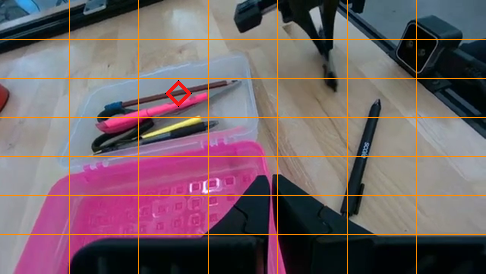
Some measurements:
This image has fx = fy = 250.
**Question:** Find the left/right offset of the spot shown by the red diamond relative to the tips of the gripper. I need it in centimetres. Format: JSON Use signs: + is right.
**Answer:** {"right_cm": -10.2}

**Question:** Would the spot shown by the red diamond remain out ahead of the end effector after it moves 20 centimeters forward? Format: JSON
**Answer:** {"estimate": true}

